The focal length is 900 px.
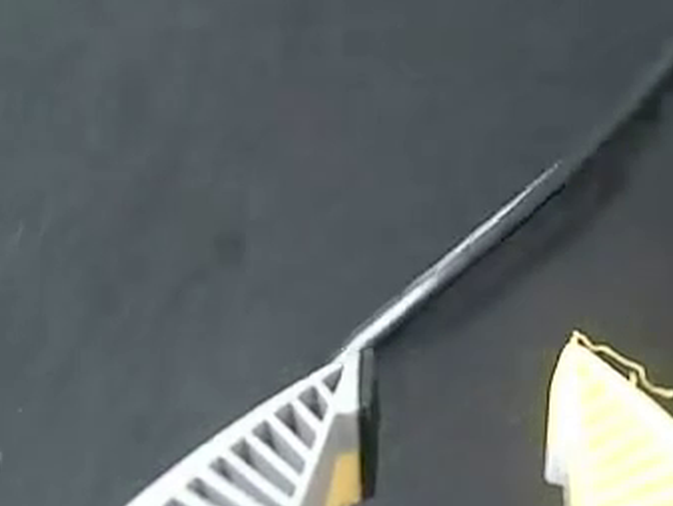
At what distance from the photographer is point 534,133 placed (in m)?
0.20

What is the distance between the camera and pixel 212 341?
0.686 feet

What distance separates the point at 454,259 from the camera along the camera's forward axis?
194 mm

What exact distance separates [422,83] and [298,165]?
0.116 feet

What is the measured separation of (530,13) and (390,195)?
55mm

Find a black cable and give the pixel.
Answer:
(478, 243)

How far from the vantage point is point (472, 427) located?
0.18 m

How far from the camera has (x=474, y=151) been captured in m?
0.20

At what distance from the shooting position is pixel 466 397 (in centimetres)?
18.3

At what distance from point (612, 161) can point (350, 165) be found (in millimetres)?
61

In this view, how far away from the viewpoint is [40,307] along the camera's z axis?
0.23 metres

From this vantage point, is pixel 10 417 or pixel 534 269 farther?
pixel 10 417

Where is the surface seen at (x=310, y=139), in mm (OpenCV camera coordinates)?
(-6, -28, 220)

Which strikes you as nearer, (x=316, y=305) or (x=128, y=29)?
(x=316, y=305)

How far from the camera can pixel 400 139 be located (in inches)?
8.30

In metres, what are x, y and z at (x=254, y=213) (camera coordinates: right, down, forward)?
(-0.019, -0.009, 0.218)

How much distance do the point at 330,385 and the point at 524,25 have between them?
122mm
